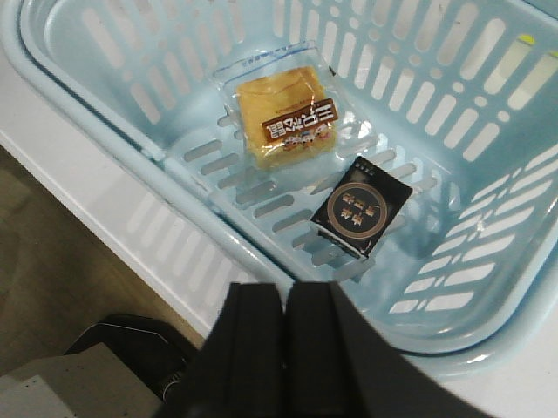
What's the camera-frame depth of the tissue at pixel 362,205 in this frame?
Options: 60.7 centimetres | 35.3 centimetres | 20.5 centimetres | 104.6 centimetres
35.3 centimetres
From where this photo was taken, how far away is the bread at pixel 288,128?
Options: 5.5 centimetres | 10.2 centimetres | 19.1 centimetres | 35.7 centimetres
35.7 centimetres
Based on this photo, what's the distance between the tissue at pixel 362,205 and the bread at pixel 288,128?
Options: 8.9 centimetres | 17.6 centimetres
8.9 centimetres
